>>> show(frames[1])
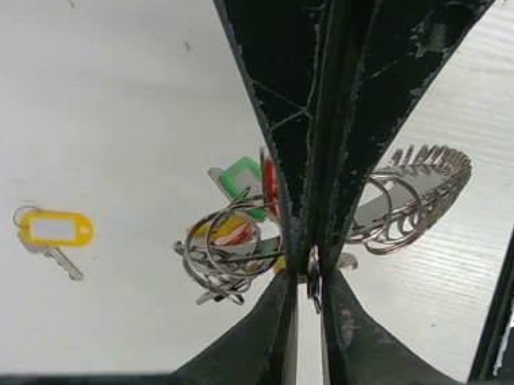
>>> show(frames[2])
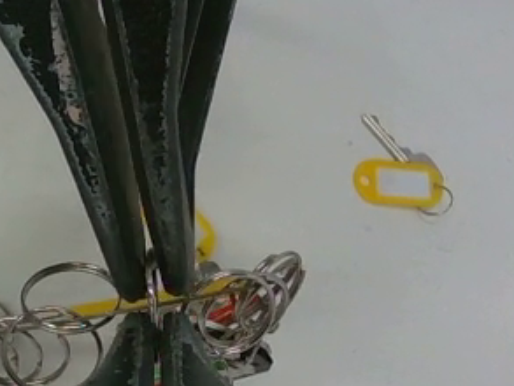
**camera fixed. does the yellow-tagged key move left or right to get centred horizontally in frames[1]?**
right

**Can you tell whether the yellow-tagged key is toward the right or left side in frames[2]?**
right

